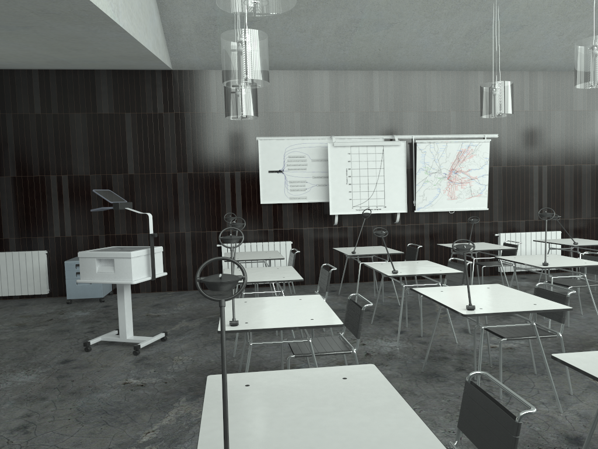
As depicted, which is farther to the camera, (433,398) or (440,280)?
(440,280)

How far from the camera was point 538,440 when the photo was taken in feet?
9.41

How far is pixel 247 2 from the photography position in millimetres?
2402

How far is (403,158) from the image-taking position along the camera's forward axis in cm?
781

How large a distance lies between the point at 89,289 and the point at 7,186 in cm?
194

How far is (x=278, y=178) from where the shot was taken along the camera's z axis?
306 inches

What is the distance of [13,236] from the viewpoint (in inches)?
290

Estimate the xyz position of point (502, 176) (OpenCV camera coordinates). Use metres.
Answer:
(3.25, -0.77, 8.27)

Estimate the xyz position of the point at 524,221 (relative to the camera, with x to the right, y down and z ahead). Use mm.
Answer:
(3631, -52, 8354)

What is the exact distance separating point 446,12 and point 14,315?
21.7 ft

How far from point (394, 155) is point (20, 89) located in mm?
5461

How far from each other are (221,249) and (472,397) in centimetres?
614

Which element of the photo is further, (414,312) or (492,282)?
(492,282)

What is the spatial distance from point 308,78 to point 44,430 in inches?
239

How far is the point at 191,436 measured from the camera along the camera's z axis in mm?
3036

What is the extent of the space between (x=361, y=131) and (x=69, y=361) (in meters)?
5.25

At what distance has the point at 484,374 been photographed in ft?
6.37

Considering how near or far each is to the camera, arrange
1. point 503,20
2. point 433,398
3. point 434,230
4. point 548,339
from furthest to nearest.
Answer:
point 434,230 > point 503,20 > point 548,339 > point 433,398

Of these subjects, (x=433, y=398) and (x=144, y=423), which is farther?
(x=433, y=398)

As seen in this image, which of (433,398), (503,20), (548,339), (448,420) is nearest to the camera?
(448,420)

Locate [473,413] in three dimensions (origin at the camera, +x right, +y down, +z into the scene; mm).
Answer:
(633, 684, 1875)

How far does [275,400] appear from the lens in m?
1.85

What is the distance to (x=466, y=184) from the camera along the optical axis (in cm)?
809
